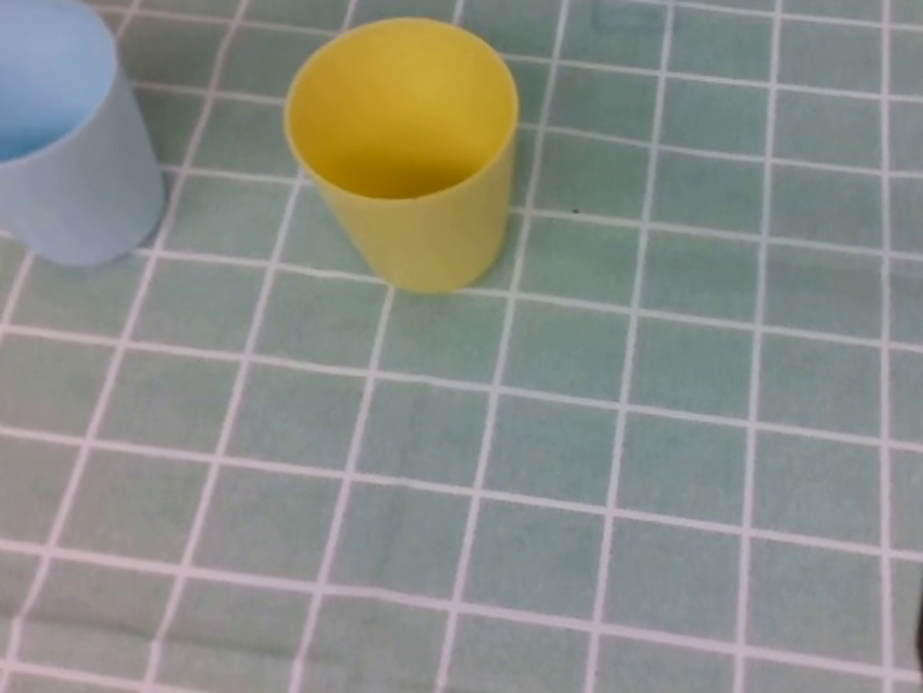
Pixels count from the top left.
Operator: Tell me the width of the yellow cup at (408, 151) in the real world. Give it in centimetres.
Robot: 7.6 centimetres or so.
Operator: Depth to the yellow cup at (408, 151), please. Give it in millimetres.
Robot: 436 millimetres, roughly.
